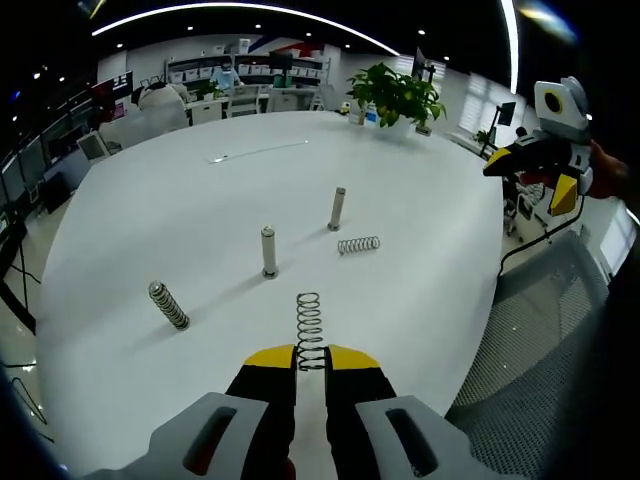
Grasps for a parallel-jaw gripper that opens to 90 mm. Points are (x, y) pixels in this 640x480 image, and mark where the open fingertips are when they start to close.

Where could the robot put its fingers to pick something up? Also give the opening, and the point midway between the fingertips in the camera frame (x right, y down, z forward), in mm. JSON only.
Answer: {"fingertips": [[255, 256], [283, 253]], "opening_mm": 26, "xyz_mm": [-43, 5, 196]}

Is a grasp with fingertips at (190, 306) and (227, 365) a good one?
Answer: No

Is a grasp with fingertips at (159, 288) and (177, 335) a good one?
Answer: Yes

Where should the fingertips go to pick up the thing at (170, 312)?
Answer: [[160, 321], [180, 295]]

